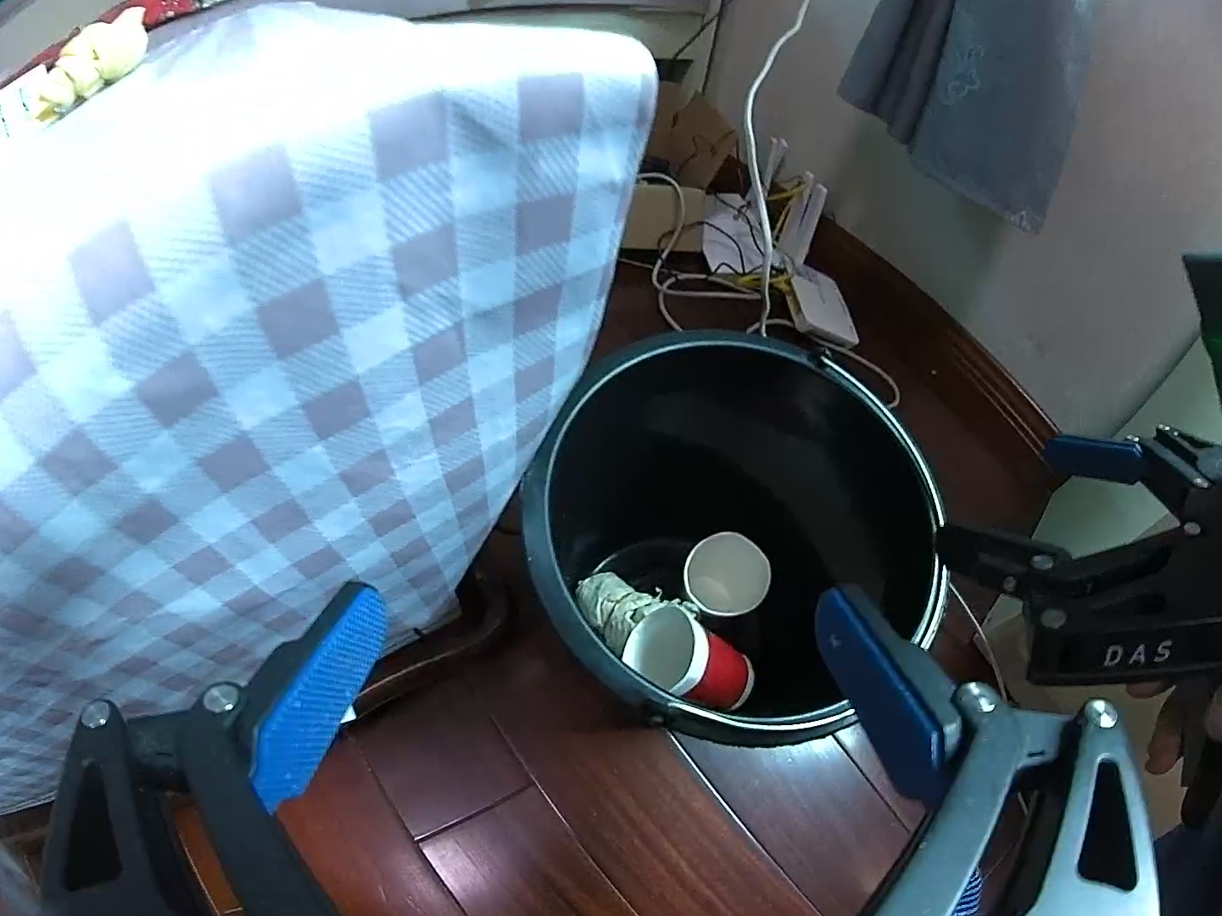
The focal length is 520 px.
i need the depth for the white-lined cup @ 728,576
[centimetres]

37.9cm

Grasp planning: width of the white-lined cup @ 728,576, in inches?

2.7in

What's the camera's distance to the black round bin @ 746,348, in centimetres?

31.0cm

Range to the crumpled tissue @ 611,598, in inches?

15.3in

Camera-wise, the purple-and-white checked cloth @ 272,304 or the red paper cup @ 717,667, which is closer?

The purple-and-white checked cloth

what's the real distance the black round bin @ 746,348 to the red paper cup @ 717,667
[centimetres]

21.1cm

